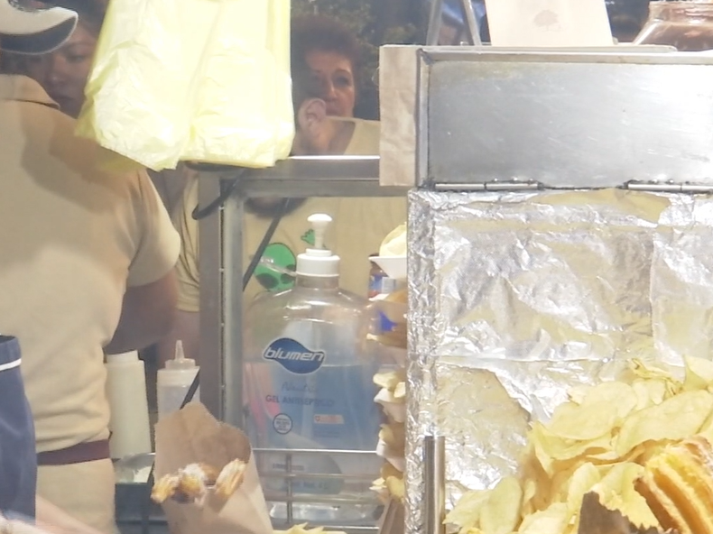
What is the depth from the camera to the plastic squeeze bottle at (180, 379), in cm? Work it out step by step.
Edge pixels: (181, 340), (159, 418)
True span across the line of sight ~ 8.9 cm
Span in the image = sqrt((181 - 159)**2 + (418 - 340)**2) = 81 px
Focal length ~ 3400 px
Distance = focal length * true span / span in the image = 3400 * 8.9 / 81 = 373.6 cm
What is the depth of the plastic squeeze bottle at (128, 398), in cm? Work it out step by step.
Edge pixels: (125, 352), (131, 456)
True span across the line of sight ~ 11.3 cm
Span in the image = sqrt((131 - 125)**2 + (456 - 352)**2) = 104 px
Distance = focal length * true span / span in the image = 3400 * 11.3 / 104 = 369.4 cm
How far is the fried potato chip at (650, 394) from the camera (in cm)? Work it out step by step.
Edge pixels: (631, 385), (674, 385)
True span across the line of sight ~ 4.5 cm
Span in the image = 674 - 631 = 43 px
Distance = focal length * true span / span in the image = 3400 * 4.5 / 43 = 355.8 cm
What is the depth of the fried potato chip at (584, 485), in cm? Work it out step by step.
Edge pixels: (597, 466), (569, 507)
True span across the line of sight ~ 5.2 cm
Span in the image = sqrt((597 - 569)**2 + (507 - 466)**2) = 50 px
Distance = focal length * true span / span in the image = 3400 * 5.2 / 50 = 353.6 cm
